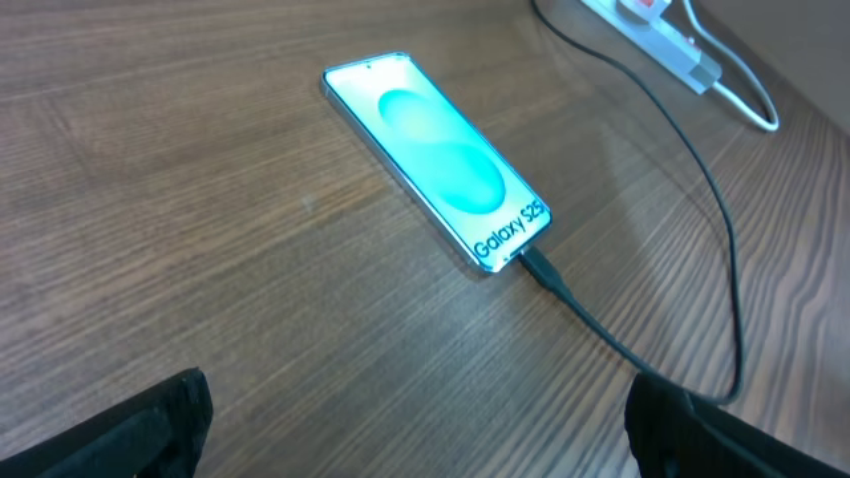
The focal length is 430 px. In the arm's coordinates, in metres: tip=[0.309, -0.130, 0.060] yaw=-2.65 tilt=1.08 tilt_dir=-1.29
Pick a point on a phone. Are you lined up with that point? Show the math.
Phone: pixel (492, 214)
Where the gripper would land if it went straight down: (343, 442)
Error right in the picture: about 0.068 m
Error up in the picture: about 0.118 m
Picture right, in the arm's axes = (cos(yaw), sin(yaw)) = (cos(-2.65), sin(-2.65)) = (-0.882, -0.472)
Picture up, in the arm's axes = (-sin(yaw), cos(yaw)) = (0.472, -0.882)
Move = error right * picture right + error up * picture up = 0.068 * (-0.882, -0.472) + 0.118 * (0.472, -0.882) = (-0.004, -0.136) m
Target = tip + move = (0.309, -0.130) + (-0.004, -0.136) = (0.305, -0.266) m
Distance to move = sqrt((-0.004)^2 + (-0.136)^2) = 0.136 m
Lined up (within 0.02 m)? 0.136 >= 0.02, so no
